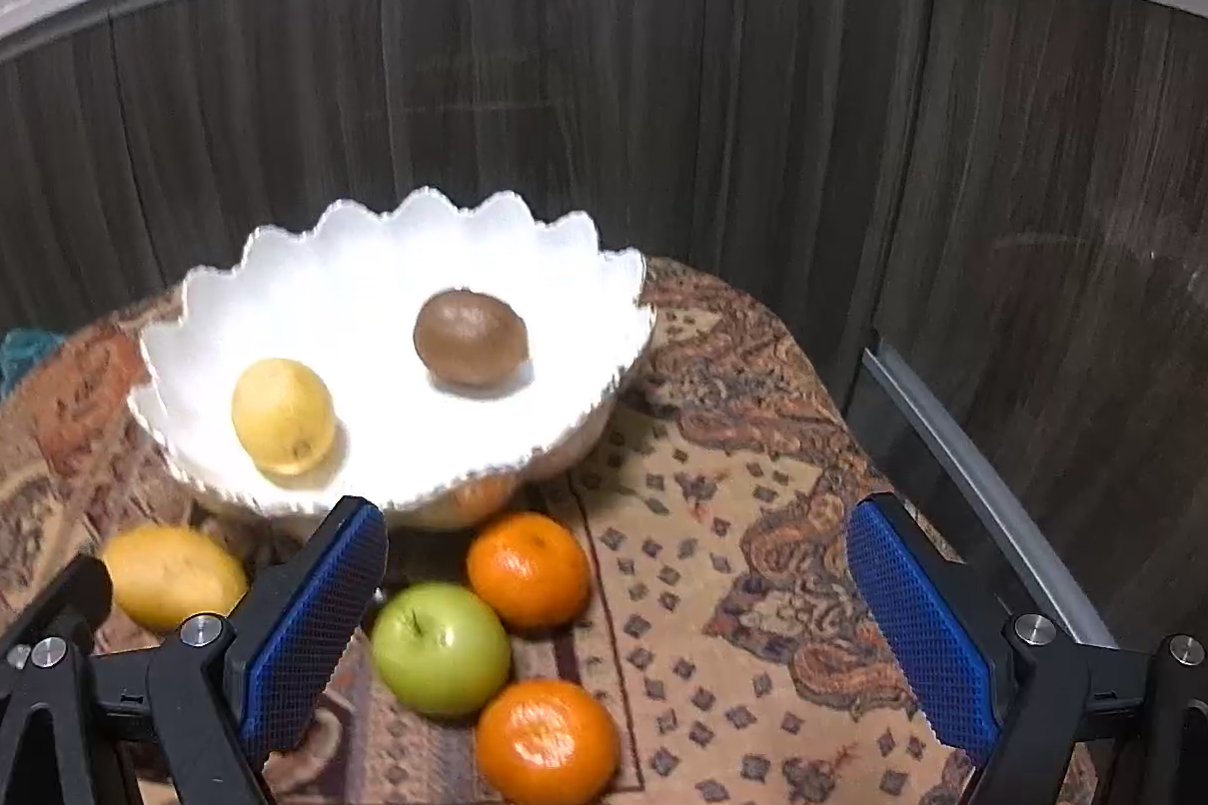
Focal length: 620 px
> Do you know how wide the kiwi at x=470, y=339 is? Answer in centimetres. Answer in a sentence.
I'd estimate 6.3 cm.
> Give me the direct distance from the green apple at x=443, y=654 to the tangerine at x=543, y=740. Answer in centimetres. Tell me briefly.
About 4.3 cm, straight-line.
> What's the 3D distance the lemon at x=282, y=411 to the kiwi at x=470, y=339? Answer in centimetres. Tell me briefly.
Best guess: 10.8 cm.
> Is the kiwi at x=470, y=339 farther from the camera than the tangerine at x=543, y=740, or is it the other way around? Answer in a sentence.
It's the kiwi.
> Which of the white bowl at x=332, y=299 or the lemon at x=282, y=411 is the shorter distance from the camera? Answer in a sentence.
That would be the lemon.
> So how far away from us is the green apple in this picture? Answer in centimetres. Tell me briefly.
Estimated at 17.4 cm.
